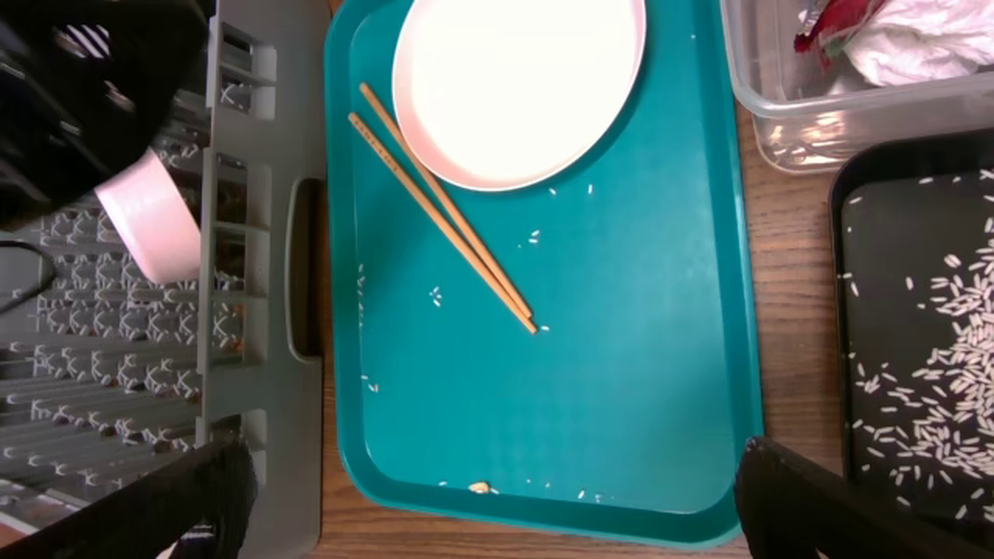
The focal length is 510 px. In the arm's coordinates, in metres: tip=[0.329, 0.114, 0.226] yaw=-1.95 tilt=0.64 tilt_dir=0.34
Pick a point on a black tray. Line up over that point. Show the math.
Black tray: pixel (917, 219)
Where the gripper would land: (664, 350)
Gap right in the image ≈ 0.122 m
Gap up in the image ≈ 0.072 m
Image right, in the arm's axes = (cos(yaw), sin(yaw)) = (cos(-1.95), sin(-1.95)) = (-0.370, -0.929)
Image up, in the arm's axes = (-sin(yaw), cos(yaw)) = (0.929, -0.370)
Move = gap right · image right + gap up · image up = 0.122 · (-0.370, -0.929) + 0.072 · (0.929, -0.370) = (0.022, -0.140) m
Goal = tip + move = (0.329, 0.114) + (0.022, -0.140) = (0.351, -0.026) m
Length of the move = √(0.022² + (-0.140)²) = 0.142 m
Lined up to begin with (within 0.02 m)? 0.142 ≥ 0.02, so no
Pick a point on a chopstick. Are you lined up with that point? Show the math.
Chopstick: pixel (426, 204)
Where the gripper would land: (664, 350)
Gap right in the image ≈ -0.172 m
Gap up in the image ≈ 0.102 m
Image right, in the arm's axes = (cos(yaw), sin(yaw)) = (cos(-1.95), sin(-1.95)) = (-0.370, -0.929)
Image up, in the arm's axes = (-sin(yaw), cos(yaw)) = (0.929, -0.370)
Move = gap right · image right + gap up · image up = -0.172 · (-0.370, -0.929) + 0.102 · (0.929, -0.370) = (0.158, 0.122) m
Goal = tip + move = (0.329, 0.114) + (0.158, 0.122) = (0.487, 0.236) m
Length of the move = √(0.158² + 0.122²) = 0.200 m
Lined up (within 0.02 m)? 0.200 ≥ 0.02, so no
